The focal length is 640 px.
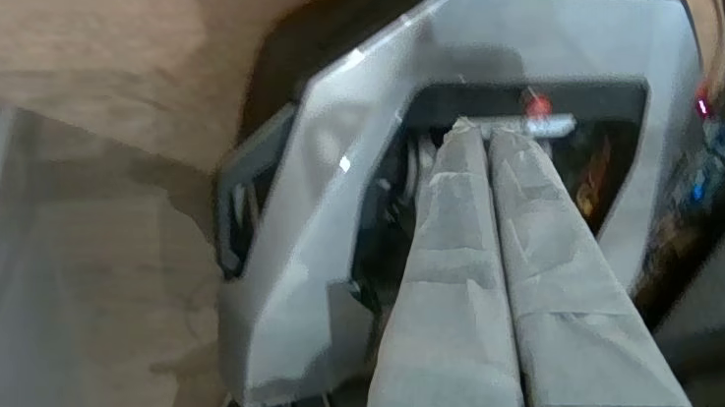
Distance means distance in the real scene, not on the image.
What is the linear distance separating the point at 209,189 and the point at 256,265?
25.4 cm

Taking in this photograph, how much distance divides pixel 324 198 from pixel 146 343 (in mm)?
609

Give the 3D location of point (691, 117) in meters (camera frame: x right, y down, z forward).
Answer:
(0.385, -0.101, 0.710)

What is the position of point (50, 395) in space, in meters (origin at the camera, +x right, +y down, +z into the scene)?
(-0.355, 0.220, 0.774)

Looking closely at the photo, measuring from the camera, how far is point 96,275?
3.166ft

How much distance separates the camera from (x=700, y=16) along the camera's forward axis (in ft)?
2.993

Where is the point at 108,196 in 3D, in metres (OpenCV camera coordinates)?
(-0.332, -0.010, 0.874)

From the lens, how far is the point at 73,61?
739 mm

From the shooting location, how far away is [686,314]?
127.1cm

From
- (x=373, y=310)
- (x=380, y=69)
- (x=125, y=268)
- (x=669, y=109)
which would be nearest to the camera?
(x=380, y=69)

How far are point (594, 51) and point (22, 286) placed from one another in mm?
630

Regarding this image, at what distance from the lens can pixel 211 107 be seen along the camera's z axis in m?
0.820

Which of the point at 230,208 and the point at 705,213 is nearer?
the point at 230,208

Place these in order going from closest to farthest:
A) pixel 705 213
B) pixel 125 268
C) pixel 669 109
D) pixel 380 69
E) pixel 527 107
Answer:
1. pixel 380 69
2. pixel 527 107
3. pixel 669 109
4. pixel 125 268
5. pixel 705 213

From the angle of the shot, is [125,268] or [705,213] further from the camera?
[705,213]

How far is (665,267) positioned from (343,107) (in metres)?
1.044

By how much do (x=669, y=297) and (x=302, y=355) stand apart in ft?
3.056

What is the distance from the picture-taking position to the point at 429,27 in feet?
1.740

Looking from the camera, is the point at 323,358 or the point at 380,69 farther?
the point at 323,358

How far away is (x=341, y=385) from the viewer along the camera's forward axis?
2.961ft

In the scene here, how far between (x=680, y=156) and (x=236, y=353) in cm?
59.0

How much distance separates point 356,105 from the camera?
57.1cm

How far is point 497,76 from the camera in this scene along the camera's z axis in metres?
0.586
